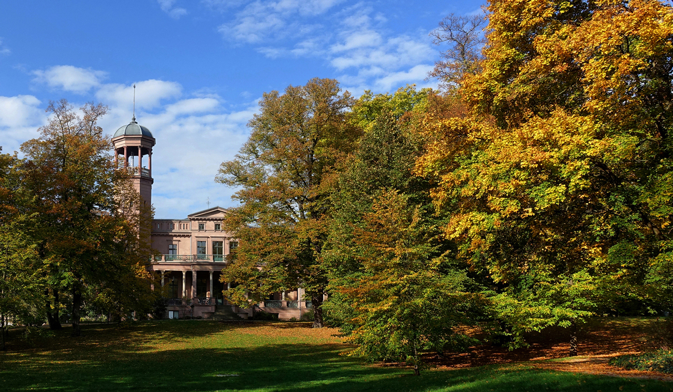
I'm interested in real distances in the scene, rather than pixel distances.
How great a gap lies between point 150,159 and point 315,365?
128ft

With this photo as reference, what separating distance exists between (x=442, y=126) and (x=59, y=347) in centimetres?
2423

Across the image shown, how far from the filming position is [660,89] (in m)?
13.9

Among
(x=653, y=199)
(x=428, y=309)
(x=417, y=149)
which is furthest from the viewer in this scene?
(x=417, y=149)

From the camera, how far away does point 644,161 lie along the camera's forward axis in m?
13.4

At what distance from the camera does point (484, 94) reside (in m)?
17.8

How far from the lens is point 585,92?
45.9 feet

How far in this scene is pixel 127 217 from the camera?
36938mm

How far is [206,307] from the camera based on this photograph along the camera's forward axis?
4756cm

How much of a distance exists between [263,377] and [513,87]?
1394 cm

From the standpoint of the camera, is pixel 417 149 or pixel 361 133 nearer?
pixel 417 149

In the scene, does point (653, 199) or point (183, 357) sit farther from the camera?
point (183, 357)

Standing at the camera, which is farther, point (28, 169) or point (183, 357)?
point (28, 169)

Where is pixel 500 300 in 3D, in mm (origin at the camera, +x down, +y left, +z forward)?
(4084, -6430, 18484)

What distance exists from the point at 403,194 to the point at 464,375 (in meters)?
9.40

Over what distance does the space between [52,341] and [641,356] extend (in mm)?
30541

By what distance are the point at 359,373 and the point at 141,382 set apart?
7961mm

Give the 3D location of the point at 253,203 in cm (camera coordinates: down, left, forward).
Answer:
(58, 621, 3541)

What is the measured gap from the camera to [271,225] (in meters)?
34.9

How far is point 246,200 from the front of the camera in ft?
117

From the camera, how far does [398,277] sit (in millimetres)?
16266

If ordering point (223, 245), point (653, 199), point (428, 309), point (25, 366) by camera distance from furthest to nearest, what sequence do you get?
1. point (223, 245)
2. point (25, 366)
3. point (428, 309)
4. point (653, 199)

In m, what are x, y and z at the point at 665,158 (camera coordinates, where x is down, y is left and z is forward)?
(-1.02, -9.00, 12.88)
